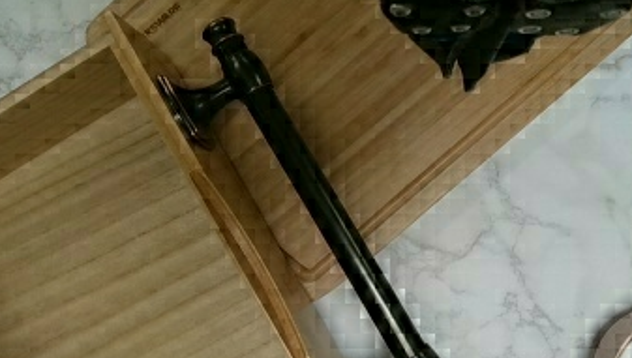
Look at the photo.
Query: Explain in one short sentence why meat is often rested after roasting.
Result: Resting lets the juices settle back into the meat so that fewer run out when it is cut.
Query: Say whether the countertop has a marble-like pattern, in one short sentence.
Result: Yes, the countertop is pale with grey marble-like veins.
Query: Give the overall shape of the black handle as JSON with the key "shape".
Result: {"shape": "long, straight bar"}
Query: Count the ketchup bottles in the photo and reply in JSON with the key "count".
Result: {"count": 0}
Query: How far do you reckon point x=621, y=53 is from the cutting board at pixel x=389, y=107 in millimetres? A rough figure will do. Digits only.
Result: 189
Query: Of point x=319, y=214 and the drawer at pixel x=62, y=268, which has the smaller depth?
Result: point x=319, y=214
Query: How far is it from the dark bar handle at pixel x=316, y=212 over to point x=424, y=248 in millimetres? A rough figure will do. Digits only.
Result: 123
